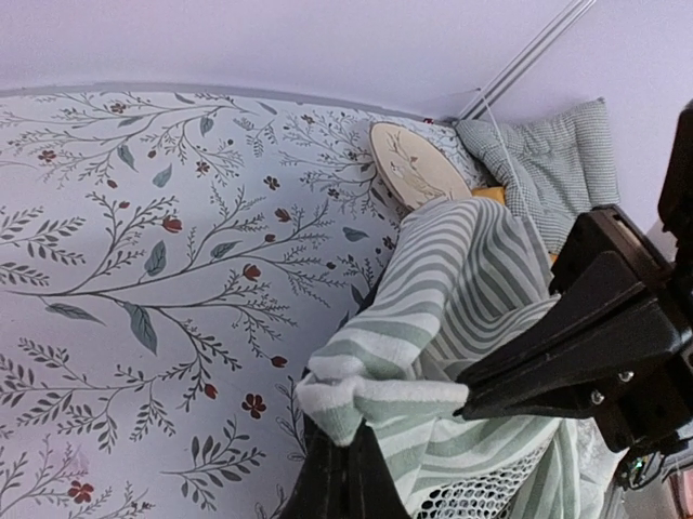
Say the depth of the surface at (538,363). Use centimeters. 10.7 cm
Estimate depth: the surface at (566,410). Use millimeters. 125 mm
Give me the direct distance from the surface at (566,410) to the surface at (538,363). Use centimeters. 4.4 cm
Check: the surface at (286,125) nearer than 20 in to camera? yes
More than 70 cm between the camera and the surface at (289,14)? no
